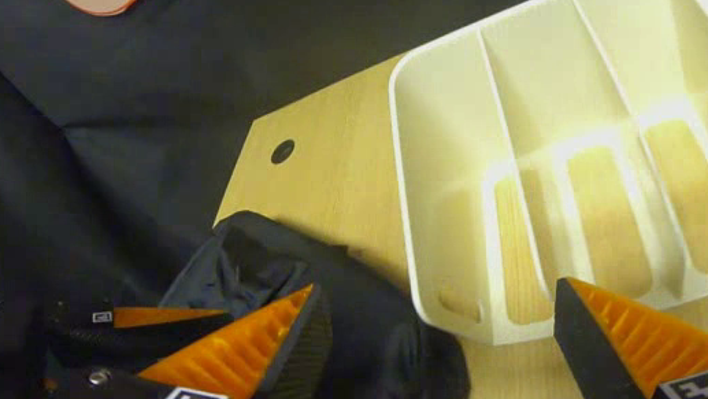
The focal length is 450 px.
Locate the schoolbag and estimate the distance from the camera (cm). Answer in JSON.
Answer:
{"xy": [352, 351], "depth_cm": 36.5}

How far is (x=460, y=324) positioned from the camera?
29.6 centimetres

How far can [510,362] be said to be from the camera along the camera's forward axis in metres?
0.322

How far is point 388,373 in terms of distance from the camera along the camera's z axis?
1.102 feet

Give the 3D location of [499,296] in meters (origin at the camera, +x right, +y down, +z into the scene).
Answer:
(0.120, 0.099, 0.355)

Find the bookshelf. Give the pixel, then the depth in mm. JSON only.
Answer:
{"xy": [652, 117], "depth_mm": 323}

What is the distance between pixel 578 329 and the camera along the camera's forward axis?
121mm

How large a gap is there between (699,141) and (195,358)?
392 millimetres

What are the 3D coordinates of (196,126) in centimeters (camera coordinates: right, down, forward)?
(-34.7, -16.4, 90.3)

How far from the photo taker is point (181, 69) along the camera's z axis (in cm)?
73.5

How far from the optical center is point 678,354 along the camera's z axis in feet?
0.272

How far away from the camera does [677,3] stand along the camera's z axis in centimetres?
21.2

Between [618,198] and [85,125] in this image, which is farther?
[85,125]

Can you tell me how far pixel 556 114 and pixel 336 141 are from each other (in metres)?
0.358

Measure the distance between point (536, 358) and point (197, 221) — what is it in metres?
0.952

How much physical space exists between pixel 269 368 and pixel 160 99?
0.852m

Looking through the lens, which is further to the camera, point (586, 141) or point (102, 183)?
point (102, 183)

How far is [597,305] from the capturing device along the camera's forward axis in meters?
0.118

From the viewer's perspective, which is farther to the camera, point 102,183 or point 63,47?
point 102,183
